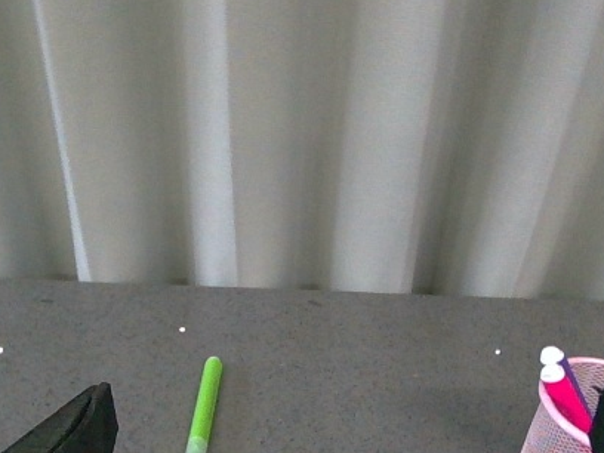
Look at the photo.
Q: Work out how far the surface at <591, 336> is from the surface at <507, 441>. Use a full sentence.
A: The surface at <591, 336> and the surface at <507, 441> sit about 19.7 cm from each other.
Q: Estimate depth: the surface at <416, 73>. Use a full sentence.
A: The surface at <416, 73> has a depth from the camera of 53.5 cm.
Q: For this image, determine the depth of the surface at <507, 441>. Use a full sentence.
A: The depth of the surface at <507, 441> is 46.2 cm.
Q: When you look at this photo, can you tell me which of the two, the surface at <404, 290> or the surface at <370, 382>, is positioned farther away from the camera that took it? Use a full sentence.
A: Out of the surface at <404, 290> and the surface at <370, 382>, the one further from the camera is the surface at <404, 290>.
Q: What's the distance from my viewpoint to the surface at <591, 336>? Use a full sentence.
A: The range from the camera to the surface at <591, 336> is 59.6 cm.
Q: i need the depth for the surface at <360, 96>
Use a full sentence.
A: From the viewpoint of this photo, the surface at <360, 96> is 56.4 cm away.
Q: Estimate how far the surface at <360, 96> lies from the surface at <370, 382> in the physical scene. Use a full sentence.
A: Measured point to point, the surface at <370, 382> and the surface at <360, 96> are 26.3 cm apart.
Q: How far away from the viewer does the surface at <9, 126> sit? Use a full sentence.
A: The z-distance from the camera to the surface at <9, 126> is 59.2 cm.
